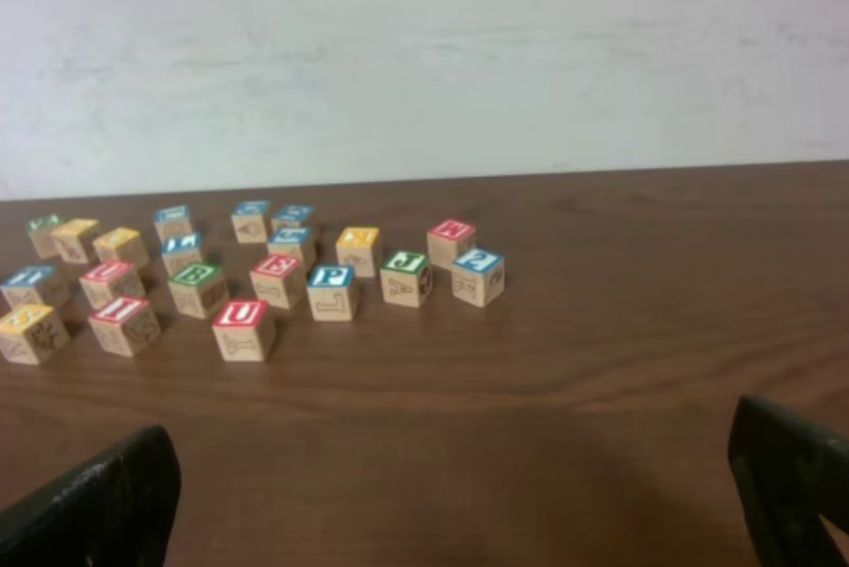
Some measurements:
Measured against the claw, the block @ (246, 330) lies left.
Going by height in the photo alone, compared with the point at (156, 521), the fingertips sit higher.
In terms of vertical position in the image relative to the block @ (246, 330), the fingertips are further down.
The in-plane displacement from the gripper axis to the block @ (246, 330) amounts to 0.127 m to the left and 0.120 m down.
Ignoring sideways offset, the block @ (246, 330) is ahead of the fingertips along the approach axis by 0.235 m.
